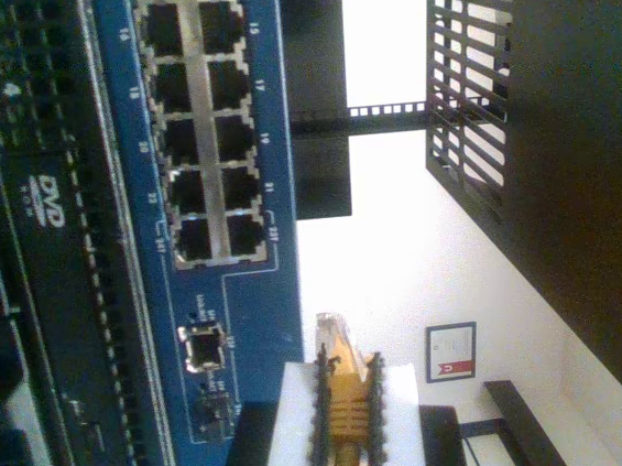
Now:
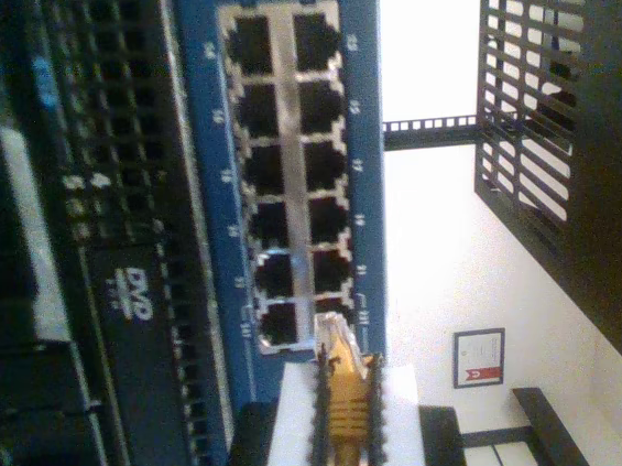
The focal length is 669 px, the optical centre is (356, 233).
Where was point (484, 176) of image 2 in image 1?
[435, 153]
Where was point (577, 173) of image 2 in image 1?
[511, 139]
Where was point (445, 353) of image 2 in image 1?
[417, 347]
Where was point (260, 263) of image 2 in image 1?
[171, 179]
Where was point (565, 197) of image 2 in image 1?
[502, 163]
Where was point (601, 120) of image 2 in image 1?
[530, 85]
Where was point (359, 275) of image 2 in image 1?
[267, 193]
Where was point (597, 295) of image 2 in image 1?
[530, 254]
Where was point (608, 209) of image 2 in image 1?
[537, 170]
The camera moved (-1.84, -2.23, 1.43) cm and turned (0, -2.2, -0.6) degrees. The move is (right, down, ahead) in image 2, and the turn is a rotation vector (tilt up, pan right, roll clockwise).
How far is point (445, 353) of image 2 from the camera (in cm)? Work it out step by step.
In image 1: (417, 347)
Lens distortion: small
Without the rotation = (417, 347) rotated by (0, 2.2, 0.6) degrees = (442, 348)
Disparity in y = 348 - 353 = -5 px, too small to triangulate
Depth by eye ≈ 419.9 cm
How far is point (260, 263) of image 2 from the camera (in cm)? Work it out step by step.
In image 1: (171, 179)
Lens distortion: small
Without the rotation = (171, 179) rotated by (0, 2.2, 0.6) degrees = (199, 178)
Disparity in y = 178 - 263 = -85 px
Pixels from centre = 178 - 233 = -55 px
Depth = (focal length × move down - pixels from centre × move ahead) / disparity = (669 × (-2.23) - (-55) × 1.43) / (-85) = (-1491.87 - (-78.65)) / (-85) = -1413.22 / (-85) = 16.6 cm
